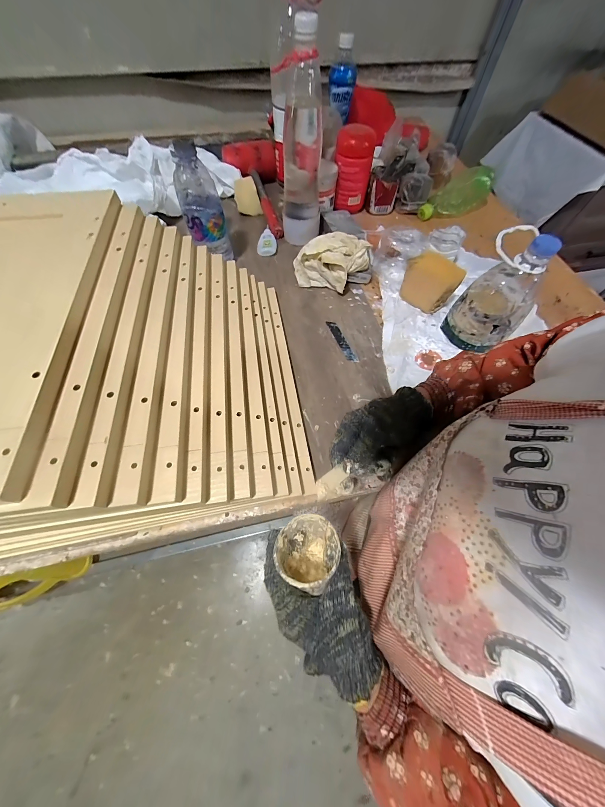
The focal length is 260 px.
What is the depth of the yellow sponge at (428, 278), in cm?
46.9
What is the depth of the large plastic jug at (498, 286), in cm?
41.0
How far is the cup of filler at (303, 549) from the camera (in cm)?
28.2
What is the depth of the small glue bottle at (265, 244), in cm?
57.9
